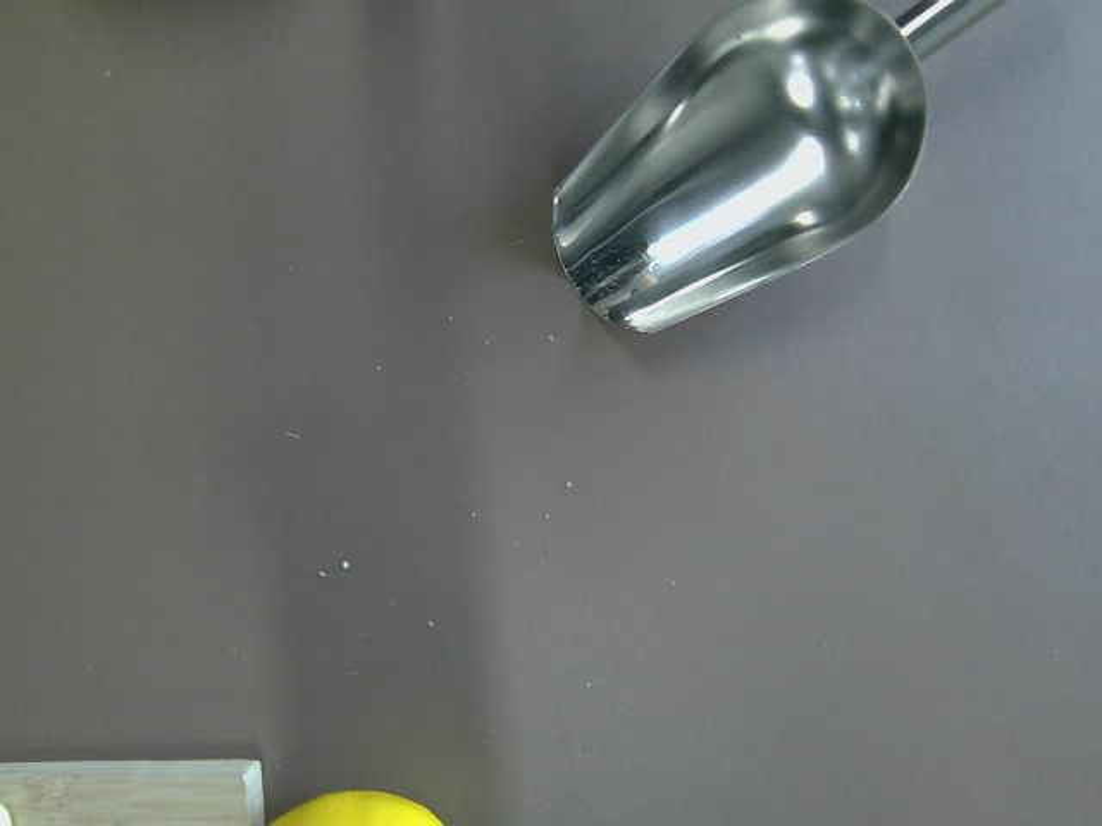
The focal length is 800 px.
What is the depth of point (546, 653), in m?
0.34
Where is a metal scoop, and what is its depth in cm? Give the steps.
Position in the image: (779, 136)
Endpoints: (688, 46), (867, 225)
Size in the image = √((867 - 688)² + (225 - 46)²) = 253 px
Actual size ≈ 9.6 cm
Distance from the camera = focal length × actual size / size in the image = 800 × 9.6 / 253 = 30.4 cm
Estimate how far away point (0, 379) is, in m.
0.35
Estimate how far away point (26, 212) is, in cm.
34.4
